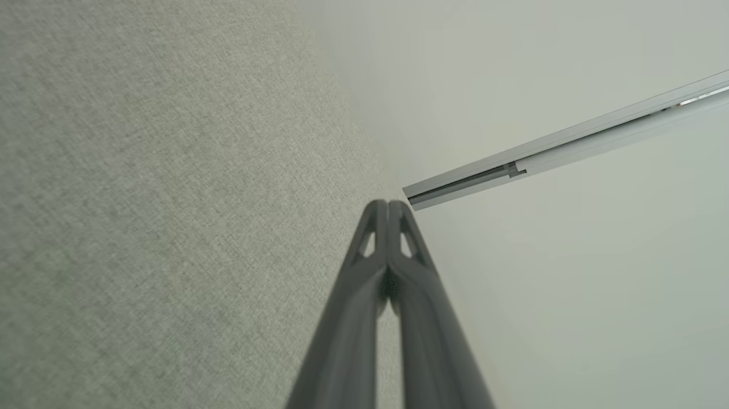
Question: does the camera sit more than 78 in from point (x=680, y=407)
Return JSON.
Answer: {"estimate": false}

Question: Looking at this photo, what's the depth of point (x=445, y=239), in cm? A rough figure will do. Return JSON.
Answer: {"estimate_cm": 85}

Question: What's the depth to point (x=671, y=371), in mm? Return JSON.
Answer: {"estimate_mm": 868}

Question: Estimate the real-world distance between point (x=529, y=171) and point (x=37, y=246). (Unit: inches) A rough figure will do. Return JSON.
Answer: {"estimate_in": 29}

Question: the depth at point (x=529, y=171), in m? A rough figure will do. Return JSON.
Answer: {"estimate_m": 0.70}

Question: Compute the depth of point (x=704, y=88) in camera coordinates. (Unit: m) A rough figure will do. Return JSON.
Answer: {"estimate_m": 0.53}

